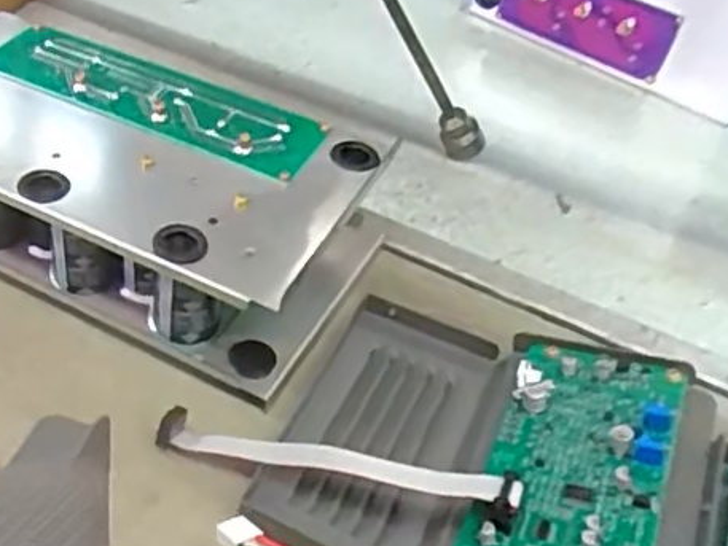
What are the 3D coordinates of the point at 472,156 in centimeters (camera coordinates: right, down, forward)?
(6.8, -7.8, 63.5)

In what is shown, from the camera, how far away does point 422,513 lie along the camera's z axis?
418 millimetres

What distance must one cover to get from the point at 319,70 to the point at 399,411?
34.4 cm

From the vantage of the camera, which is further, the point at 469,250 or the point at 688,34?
the point at 688,34

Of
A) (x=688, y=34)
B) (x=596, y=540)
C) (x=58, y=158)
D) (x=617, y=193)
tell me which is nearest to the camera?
(x=596, y=540)

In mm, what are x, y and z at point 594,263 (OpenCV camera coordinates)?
(130, -6, 577)

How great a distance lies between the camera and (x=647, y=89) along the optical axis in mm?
758

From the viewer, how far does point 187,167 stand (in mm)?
470

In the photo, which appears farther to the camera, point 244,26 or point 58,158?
point 244,26

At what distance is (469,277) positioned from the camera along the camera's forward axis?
549mm

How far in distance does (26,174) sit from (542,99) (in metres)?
0.474

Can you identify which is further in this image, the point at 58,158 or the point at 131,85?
the point at 131,85

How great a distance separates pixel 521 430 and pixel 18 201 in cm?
25.9

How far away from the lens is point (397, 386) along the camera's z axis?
0.473 meters

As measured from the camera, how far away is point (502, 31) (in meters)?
0.808

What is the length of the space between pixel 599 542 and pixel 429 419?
0.112 meters

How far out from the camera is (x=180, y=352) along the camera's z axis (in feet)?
1.467

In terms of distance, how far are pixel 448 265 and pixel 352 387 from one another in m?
0.120

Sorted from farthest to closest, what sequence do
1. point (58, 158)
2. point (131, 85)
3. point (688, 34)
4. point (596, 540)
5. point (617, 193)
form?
point (688, 34)
point (617, 193)
point (131, 85)
point (58, 158)
point (596, 540)

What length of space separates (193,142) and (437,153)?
0.205 meters

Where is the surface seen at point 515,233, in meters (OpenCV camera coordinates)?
(0.088, -0.025, 0.590)

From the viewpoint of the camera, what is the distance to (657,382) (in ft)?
1.447

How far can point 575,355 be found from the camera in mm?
455
